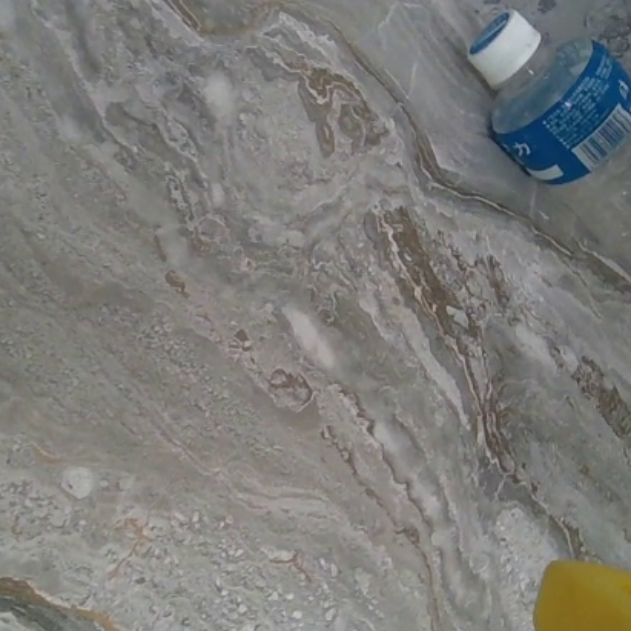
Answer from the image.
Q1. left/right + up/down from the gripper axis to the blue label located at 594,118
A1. You'd move 0.182 m right and 0.056 m up.

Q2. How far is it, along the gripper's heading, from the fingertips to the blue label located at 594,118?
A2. About 0.265 m along the axis.

